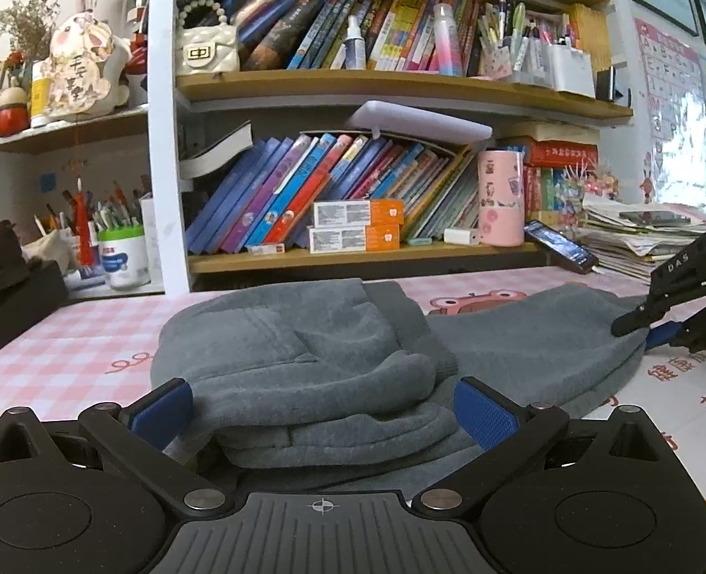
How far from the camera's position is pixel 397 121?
22.36 inches

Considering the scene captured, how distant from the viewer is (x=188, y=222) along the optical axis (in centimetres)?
61.5

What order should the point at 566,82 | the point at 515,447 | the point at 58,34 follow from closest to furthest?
the point at 515,447 → the point at 58,34 → the point at 566,82

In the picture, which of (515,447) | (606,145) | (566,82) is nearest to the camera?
(515,447)

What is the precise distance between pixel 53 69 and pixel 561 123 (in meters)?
0.924

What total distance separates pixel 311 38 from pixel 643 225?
62.3cm

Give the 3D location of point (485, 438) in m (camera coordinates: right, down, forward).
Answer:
(0.040, 0.045, 0.110)

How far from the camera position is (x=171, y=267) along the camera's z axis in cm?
53.3

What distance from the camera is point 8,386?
0.827 ft

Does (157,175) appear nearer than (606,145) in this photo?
Yes

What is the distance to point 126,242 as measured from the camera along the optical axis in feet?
1.851

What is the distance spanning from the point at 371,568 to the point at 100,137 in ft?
2.885

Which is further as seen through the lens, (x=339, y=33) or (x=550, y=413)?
(x=339, y=33)

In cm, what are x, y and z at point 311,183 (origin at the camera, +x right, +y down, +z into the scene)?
(-6.5, -16.5, 62.9)

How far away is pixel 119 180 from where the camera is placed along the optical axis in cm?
73.1

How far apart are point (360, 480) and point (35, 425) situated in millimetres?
135

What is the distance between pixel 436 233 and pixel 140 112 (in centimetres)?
53.5

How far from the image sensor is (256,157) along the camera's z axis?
1.995 ft

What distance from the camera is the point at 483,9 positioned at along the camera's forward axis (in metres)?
0.614

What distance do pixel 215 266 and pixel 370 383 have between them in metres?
0.454

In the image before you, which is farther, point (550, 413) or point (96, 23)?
point (96, 23)

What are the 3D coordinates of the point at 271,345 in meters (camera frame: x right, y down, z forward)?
(-0.039, 0.028, 0.190)

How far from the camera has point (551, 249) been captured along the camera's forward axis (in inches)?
25.03
